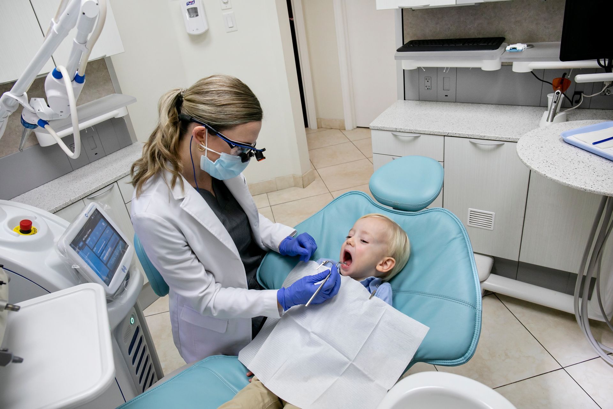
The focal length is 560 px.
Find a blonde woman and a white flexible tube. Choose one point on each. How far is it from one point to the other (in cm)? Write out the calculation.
Blonde woman: pixel (212, 219), depth ≈ 148.4 cm
White flexible tube: pixel (73, 118), depth ≈ 143.1 cm
Difference in the image plane ≈ 43.3 cm
Depth difference = 148.4 − 143.1 = 5.3 cm
Straight-line distance = √(difference in the image plane² + depth difference²) = √(43.3² + 5.3²) = 43.6 cm
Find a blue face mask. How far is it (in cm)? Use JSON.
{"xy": [222, 164], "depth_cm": 147.6}
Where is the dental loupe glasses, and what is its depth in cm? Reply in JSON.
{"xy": [231, 143], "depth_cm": 145.5}
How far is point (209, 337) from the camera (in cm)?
159.9
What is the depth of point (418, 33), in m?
2.630
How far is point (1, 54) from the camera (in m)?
1.990
